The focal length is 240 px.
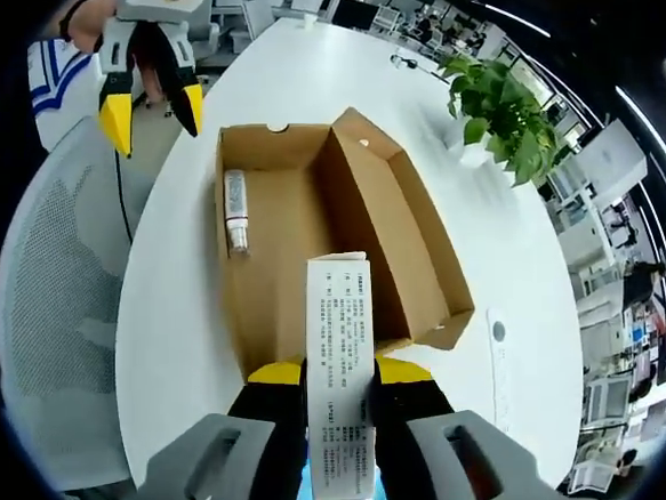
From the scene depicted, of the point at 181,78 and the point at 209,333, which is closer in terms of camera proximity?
the point at 181,78

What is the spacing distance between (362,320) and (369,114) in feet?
1.82

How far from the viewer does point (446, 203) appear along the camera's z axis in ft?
1.46

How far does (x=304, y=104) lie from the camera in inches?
18.25

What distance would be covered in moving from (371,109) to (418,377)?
609 millimetres

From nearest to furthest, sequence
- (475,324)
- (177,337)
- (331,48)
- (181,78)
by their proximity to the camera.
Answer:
(181,78) < (177,337) < (475,324) < (331,48)

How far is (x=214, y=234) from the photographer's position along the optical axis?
0.29m

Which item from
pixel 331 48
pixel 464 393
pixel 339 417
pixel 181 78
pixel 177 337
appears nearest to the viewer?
pixel 339 417

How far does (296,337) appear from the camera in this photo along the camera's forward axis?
0.853ft

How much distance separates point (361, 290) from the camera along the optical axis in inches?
3.94

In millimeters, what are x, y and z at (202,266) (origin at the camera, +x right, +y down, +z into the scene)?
(-160, 20, 266)

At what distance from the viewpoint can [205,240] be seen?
0.28 meters

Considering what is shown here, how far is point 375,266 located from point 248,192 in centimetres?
20.5

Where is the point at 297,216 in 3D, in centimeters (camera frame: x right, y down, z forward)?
(-4.9, -4.7, 32.9)

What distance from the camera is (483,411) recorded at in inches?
10.85

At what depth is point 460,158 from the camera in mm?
533

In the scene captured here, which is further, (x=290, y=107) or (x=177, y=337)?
(x=290, y=107)

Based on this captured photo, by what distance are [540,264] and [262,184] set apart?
722 millimetres

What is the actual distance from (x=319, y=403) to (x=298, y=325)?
0.19m

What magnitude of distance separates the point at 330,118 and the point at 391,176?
7.97 inches

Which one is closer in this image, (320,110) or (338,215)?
(338,215)

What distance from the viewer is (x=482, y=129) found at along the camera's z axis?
0.37 metres

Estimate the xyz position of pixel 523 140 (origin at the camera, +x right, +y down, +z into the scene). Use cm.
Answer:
(38.1, -22.4, 33.5)
